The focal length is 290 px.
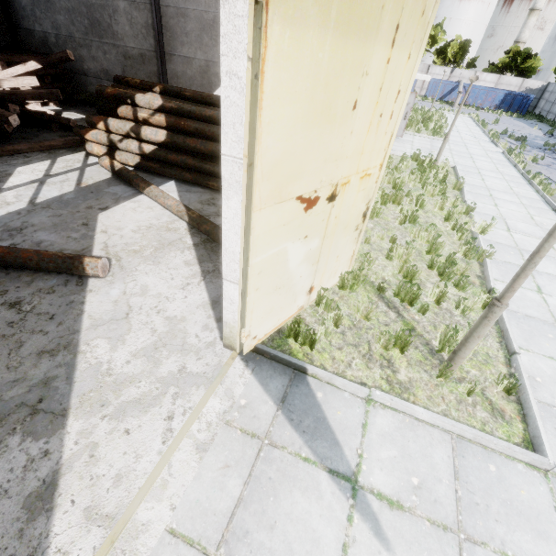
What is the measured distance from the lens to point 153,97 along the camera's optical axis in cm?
772

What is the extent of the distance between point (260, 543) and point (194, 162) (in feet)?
25.2

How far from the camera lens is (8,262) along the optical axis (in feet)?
14.8

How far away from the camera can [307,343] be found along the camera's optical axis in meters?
4.24

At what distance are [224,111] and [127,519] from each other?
3392 millimetres

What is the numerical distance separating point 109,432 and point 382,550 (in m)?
2.78

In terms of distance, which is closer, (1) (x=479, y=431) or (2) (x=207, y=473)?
(2) (x=207, y=473)

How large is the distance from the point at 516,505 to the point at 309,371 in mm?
2448

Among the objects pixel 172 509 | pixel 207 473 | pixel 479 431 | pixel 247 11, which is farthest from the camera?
pixel 479 431

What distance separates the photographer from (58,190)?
6947 millimetres

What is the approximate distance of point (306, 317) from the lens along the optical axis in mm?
4704

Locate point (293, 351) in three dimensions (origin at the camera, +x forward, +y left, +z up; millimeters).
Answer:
(4149, -218, -1046)

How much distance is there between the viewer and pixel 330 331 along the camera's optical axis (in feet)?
14.6

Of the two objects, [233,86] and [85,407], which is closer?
[233,86]

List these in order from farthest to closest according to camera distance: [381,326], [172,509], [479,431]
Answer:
[381,326] > [479,431] > [172,509]

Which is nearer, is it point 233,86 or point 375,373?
point 233,86

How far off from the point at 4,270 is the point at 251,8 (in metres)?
5.25

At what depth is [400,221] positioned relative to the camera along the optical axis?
7.73 meters

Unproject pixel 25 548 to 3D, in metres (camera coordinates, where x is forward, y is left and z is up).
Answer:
(2.30, 1.95, -2.09)

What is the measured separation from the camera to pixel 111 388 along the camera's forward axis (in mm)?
3359

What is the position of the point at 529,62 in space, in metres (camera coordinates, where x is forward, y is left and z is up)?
(38.49, -33.52, 28.59)

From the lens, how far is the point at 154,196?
6834mm

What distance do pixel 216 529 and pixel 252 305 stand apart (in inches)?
81.5
